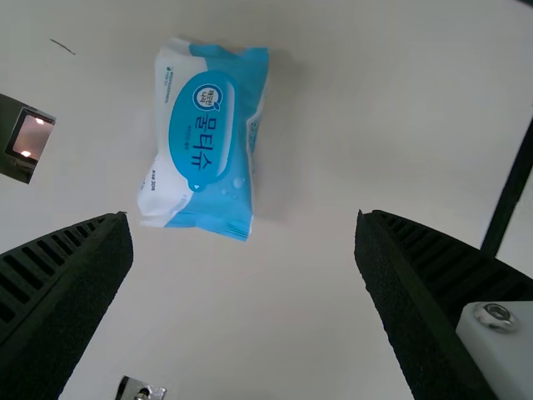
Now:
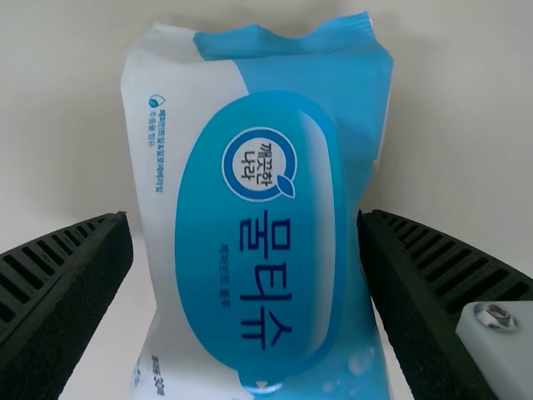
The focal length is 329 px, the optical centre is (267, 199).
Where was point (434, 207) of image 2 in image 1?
[297, 150]
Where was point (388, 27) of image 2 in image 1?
[283, 57]
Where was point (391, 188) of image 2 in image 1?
[276, 137]
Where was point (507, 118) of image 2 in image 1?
[338, 111]
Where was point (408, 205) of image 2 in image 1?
[284, 147]
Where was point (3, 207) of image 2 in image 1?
[72, 118]
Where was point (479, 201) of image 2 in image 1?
[321, 150]
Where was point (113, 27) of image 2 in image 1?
[145, 37]
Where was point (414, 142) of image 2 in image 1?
[290, 115]
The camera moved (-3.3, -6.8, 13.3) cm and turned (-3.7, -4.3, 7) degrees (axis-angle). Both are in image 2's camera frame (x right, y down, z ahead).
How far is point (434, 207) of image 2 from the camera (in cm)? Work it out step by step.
In image 1: (297, 150)
Lens distortion: small
Without the rotation = (297, 150) rotated by (3.7, 4.3, -7) degrees = (315, 123)
Disparity in x = 315 - 434 = -119 px
Pixels from centre = 315 - 267 = 48 px
Depth = (focal length * move right - pixels from centre * move ahead) / disparity = (329 * (-3.3) - 48 * 13.3) / (-119) = (-1085.7 - 638.4) / (-119) = -1724.1 / (-119) = 14.5 cm
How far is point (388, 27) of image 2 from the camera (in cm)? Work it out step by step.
In image 1: (283, 57)
Lens distortion: small
Without the rotation = (283, 57) rotated by (3.7, 4.3, -7) degrees = (289, 28)
Disparity in x = 289 - 388 = -99 px
Pixels from centre = 289 - 267 = 22 px
Depth = (focal length * move right - pixels from centre * move ahead) / disparity = (329 * (-3.3) - 22 * 13.3) / (-99) = (-1085.7 - 292.6) / (-99) = -1378.3 / (-99) = 13.9 cm
